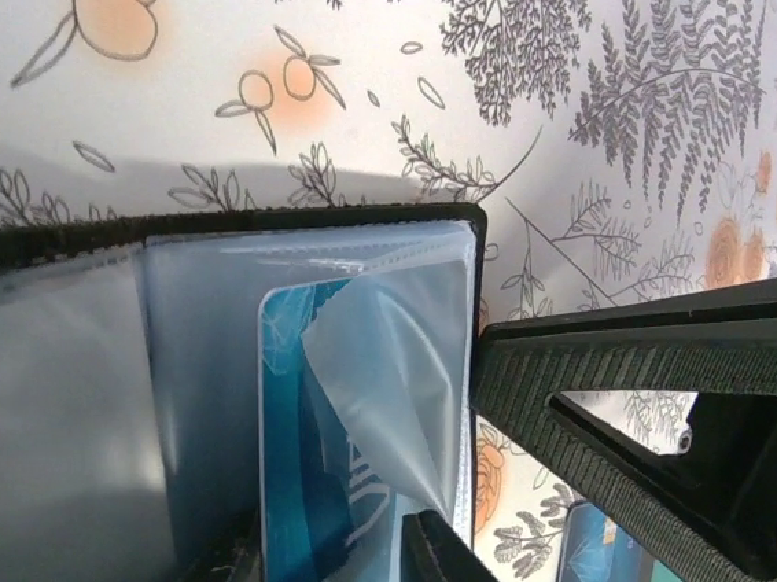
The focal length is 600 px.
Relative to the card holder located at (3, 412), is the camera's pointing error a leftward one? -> no
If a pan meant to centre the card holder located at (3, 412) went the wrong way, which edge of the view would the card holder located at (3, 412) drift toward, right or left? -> left
